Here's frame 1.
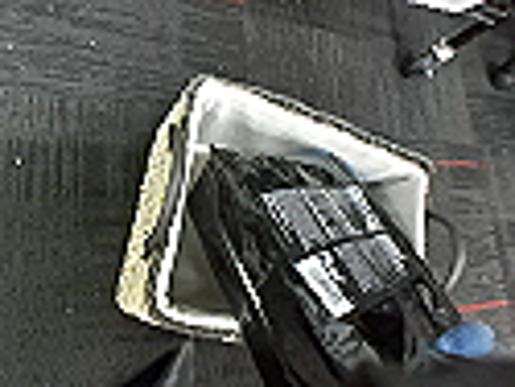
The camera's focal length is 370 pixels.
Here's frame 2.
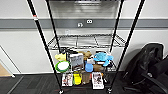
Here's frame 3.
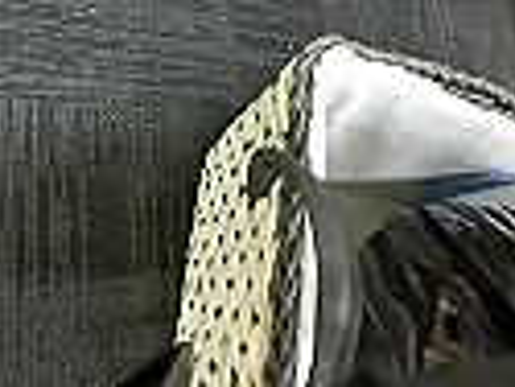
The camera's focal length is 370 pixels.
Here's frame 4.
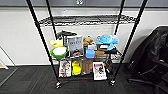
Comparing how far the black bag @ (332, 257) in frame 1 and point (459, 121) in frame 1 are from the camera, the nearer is the black bag @ (332, 257) in frame 1.
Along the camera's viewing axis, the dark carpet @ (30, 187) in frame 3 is 28.0 cm out.
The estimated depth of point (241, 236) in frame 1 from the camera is 35.6 cm.
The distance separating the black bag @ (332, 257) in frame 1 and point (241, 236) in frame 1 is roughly 9.3 cm.
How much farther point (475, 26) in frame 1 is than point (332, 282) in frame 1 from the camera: 43.9 cm.
